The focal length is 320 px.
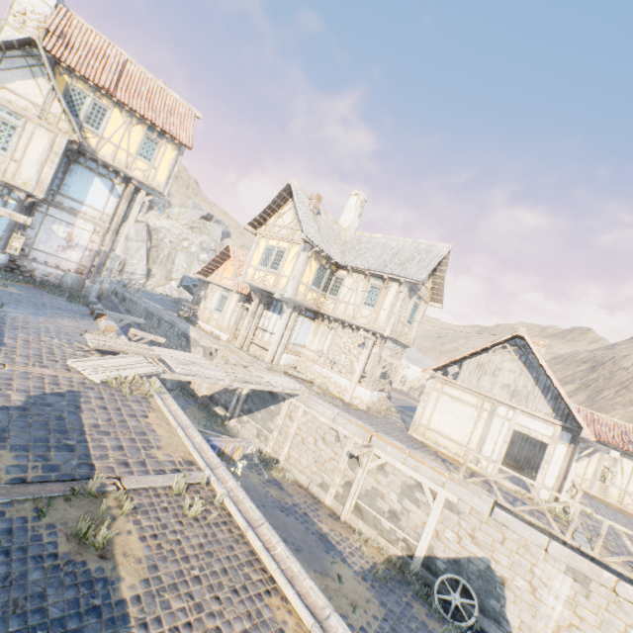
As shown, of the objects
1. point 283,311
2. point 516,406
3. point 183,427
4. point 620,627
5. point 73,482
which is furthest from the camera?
point 283,311

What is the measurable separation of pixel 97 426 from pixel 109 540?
8.73 ft

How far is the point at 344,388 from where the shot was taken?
56.6 ft

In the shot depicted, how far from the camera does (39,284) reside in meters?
15.6

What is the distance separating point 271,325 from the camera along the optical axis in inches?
766

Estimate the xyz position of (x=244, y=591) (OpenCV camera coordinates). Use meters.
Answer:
(-0.83, 3.18, 3.66)

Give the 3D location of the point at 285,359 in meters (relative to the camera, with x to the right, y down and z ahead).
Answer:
(-1.81, 2.49, 18.34)

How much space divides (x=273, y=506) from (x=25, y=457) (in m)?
8.58

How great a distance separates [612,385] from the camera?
54.0 metres

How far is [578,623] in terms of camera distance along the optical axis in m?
8.20

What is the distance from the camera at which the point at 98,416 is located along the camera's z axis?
19.8 ft

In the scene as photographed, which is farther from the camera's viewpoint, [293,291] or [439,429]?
[293,291]

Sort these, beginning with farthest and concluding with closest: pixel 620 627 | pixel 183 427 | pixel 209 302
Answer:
1. pixel 209 302
2. pixel 620 627
3. pixel 183 427

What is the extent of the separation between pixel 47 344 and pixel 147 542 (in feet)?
24.2

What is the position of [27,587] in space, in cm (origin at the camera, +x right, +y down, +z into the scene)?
(-262, 245, 287)

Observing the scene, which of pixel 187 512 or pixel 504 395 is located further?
pixel 504 395

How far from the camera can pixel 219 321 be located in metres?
21.9

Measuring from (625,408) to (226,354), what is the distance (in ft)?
195

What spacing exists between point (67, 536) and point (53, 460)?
145 cm

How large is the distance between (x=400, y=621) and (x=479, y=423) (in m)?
7.83

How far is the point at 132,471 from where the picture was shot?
4.89 metres

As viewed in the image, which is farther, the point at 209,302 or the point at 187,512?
the point at 209,302

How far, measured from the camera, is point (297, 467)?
13.7m
